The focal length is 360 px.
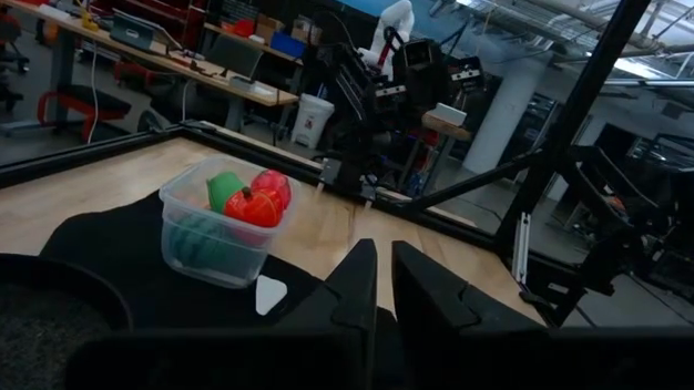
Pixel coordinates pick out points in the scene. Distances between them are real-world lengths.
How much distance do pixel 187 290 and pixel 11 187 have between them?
242mm

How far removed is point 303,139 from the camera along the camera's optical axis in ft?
14.037

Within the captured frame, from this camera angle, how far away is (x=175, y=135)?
0.735m

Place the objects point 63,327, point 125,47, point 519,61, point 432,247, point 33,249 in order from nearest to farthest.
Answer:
point 63,327, point 33,249, point 432,247, point 125,47, point 519,61

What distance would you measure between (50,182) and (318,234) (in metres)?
0.349

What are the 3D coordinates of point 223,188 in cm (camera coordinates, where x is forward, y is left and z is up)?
(41.1, 14.1, 0.7)

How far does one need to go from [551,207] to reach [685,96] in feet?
6.578

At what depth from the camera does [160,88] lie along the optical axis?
2.536 m

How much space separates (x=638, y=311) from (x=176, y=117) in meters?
4.465

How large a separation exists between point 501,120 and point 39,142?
15.931 ft

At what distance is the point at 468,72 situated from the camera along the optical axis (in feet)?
1.917

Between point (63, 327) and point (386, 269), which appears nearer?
point (63, 327)

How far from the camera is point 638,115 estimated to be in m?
4.520

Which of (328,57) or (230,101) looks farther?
(230,101)

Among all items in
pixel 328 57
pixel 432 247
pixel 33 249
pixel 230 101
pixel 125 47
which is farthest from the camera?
pixel 230 101

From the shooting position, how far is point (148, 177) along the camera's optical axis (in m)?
0.533

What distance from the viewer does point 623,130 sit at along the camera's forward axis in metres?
4.600

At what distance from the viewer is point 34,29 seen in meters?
3.116

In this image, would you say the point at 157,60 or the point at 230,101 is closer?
the point at 157,60

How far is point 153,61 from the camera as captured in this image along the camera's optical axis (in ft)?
6.602

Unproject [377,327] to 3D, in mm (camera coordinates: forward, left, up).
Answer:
(390, -33, -145)

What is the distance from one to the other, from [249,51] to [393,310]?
2.794m

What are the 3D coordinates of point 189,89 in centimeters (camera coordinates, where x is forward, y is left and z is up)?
(246.1, 107.8, 72.3)
